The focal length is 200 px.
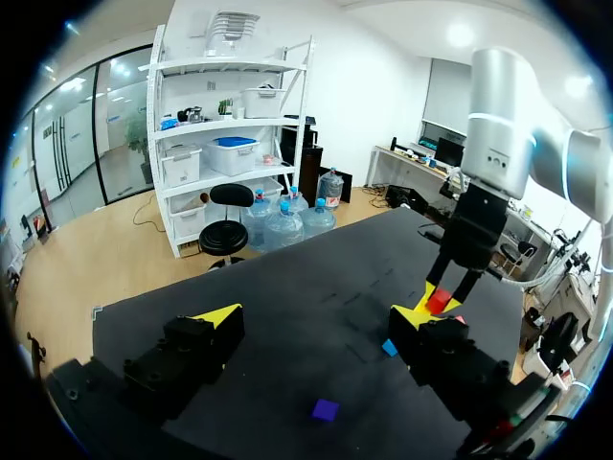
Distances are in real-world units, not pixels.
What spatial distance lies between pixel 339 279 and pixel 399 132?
2911 mm

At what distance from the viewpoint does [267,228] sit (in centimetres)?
129.7

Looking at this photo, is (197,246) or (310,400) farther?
(197,246)

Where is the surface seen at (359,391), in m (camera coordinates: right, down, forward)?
(0.070, 0.251, 0.244)

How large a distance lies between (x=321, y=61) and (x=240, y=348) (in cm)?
232.6

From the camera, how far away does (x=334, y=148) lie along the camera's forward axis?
88.13 inches

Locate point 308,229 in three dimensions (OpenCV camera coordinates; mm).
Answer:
(-45, -33, 1389)

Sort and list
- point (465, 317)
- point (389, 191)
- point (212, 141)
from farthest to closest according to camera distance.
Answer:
point (389, 191) → point (212, 141) → point (465, 317)

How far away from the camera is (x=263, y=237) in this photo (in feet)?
4.555

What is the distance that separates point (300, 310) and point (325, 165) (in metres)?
2.180

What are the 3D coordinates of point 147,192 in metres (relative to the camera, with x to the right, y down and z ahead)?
(-2.508, -0.628, 2.176)

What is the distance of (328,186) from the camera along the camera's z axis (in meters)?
2.104

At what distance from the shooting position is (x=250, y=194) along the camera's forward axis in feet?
3.794

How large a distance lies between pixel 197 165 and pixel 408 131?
2896mm

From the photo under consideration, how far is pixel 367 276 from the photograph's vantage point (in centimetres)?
47.2

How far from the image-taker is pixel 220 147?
119.2 centimetres

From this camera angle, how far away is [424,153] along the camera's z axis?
240.8 cm

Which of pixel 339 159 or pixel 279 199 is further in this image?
pixel 339 159

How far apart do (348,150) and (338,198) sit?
0.670m

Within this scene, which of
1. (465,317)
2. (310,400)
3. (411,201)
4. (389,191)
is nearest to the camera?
(310,400)

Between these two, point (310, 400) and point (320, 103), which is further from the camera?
point (320, 103)

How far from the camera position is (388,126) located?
2.402 meters

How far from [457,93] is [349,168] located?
2096 mm
